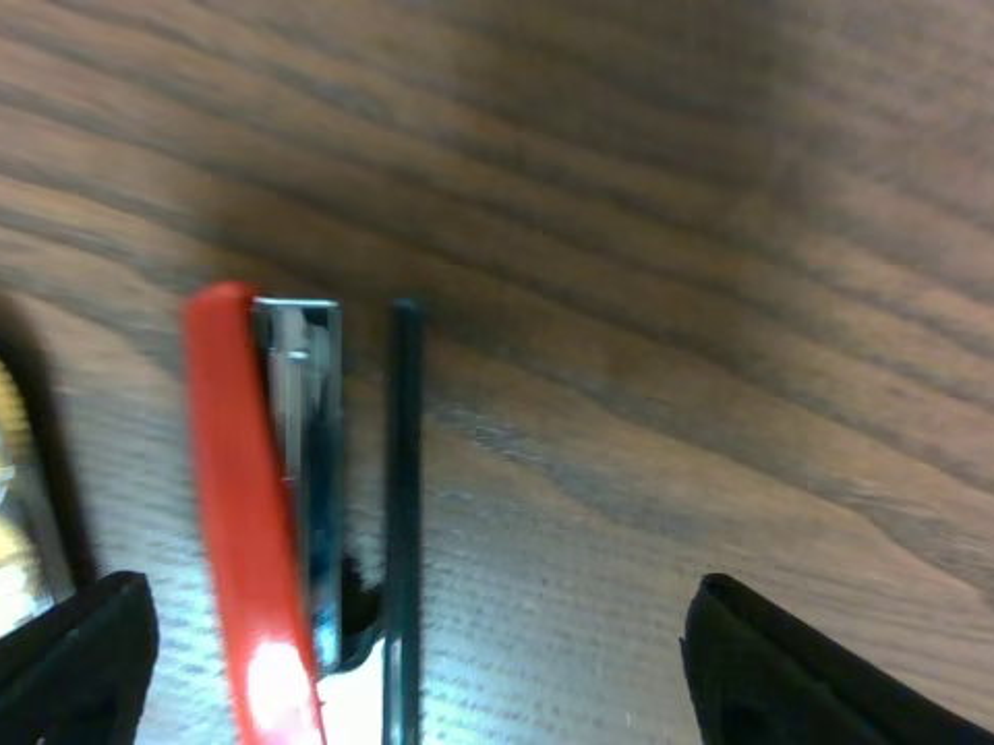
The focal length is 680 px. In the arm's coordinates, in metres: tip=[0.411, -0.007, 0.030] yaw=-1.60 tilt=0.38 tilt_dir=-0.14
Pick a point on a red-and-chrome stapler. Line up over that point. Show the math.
Red-and-chrome stapler: at (319, 654)
Spot straight below the gripper: (401, 524)
Error right in the picture ~ -0.015 m
Error up in the picture ~ -0.018 m
Picture right, in the arm's axes = (cos(yaw), sin(yaw)) = (cos(-1.60), sin(-1.60)) = (-0.029, -1.000)
Picture up, in the arm's axes = (-sin(yaw), cos(yaw)) = (1.000, -0.029)
Move = error right * picture right + error up * picture up = -0.015 * (-0.029, -1.000) + (-0.018) * (1.000, -0.029) = (-0.018, 0.016) m
Target = tip + move = (0.411, -0.007) + (-0.018, 0.016) = (0.393, 0.009) m
Length of the move = sqrt((-0.018)**2 + 0.016**2) = 0.024 m
Lined up before moving (within 0.02 m)? 0.024 >= 0.02, so no
